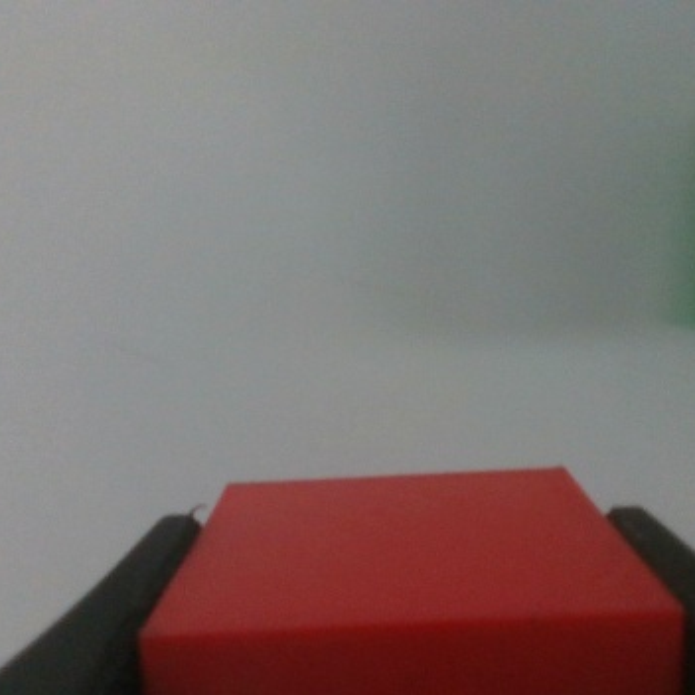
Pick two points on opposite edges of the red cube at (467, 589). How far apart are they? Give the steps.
Physical span ≈ 5.3 cm
Endpoints: (166, 589), (664, 589)
Apparent span = 664 - 166 = 498 px
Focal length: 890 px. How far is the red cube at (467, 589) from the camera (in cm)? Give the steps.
Depth = focal length × physical span / apparent span = 890 × 5.3 / 498 = 9.5 cm
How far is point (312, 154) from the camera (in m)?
0.204
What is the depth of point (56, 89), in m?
0.201
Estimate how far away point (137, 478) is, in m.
0.209
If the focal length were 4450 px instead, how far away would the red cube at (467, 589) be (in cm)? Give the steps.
Depth = focal length × physical span / apparent span = 4450 × 5.3 / 498 = 47.4 cm
